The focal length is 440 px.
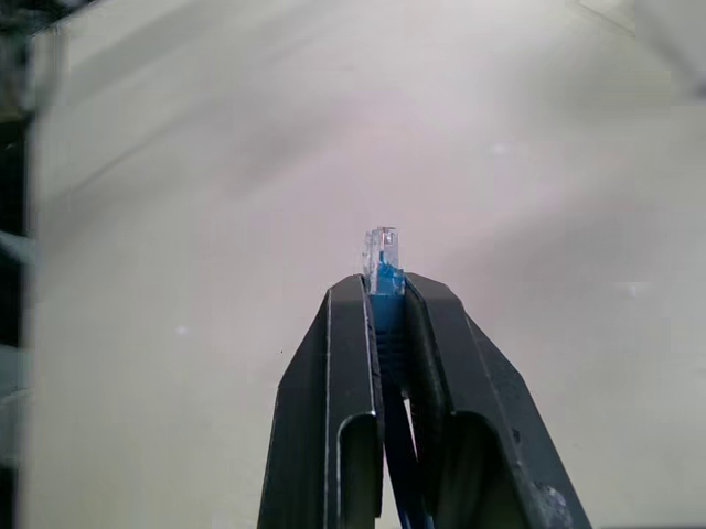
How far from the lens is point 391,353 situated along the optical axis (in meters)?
0.081

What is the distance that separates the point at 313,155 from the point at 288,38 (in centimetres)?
14.1

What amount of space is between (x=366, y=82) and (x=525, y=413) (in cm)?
27.0

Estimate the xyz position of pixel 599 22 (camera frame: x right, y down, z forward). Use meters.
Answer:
(0.149, -0.143, 0.254)

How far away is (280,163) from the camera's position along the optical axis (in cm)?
27.4

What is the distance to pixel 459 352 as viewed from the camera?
66 mm

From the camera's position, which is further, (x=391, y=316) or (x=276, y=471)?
(x=391, y=316)

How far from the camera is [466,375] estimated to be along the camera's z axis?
2.46 inches

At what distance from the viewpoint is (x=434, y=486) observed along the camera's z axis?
0.065 m

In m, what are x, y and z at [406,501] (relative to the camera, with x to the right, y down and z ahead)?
(0.010, 0.039, 0.070)

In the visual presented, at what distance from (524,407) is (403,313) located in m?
0.029

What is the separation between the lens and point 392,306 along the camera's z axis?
85 millimetres

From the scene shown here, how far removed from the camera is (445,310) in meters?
0.075

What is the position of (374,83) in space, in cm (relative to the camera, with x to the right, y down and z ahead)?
(1.8, -12.0, 28.7)

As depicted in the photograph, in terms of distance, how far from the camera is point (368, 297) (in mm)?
84

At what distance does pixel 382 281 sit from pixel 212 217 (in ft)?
0.670

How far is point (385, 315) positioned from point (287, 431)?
0.031 meters

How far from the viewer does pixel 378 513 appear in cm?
6.1
